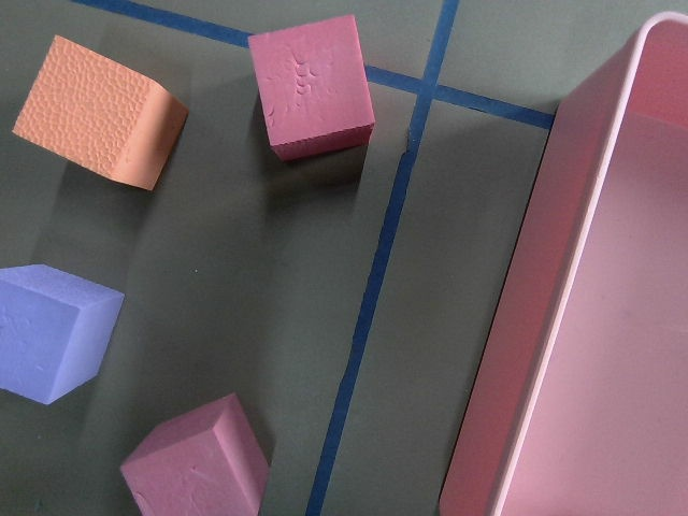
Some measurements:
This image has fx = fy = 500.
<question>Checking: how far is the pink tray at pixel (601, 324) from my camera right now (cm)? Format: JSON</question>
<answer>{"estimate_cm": 33.6}</answer>
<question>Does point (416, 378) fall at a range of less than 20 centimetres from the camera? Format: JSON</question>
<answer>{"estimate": false}</answer>
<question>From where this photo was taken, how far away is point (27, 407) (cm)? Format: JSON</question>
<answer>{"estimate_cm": 33.9}</answer>
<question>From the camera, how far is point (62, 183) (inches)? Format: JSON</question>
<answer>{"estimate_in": 13.1}</answer>
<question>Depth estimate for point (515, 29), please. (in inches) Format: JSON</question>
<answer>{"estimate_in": 13.0}</answer>
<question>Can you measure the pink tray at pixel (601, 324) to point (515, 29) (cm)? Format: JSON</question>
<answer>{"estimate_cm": 20.6}</answer>
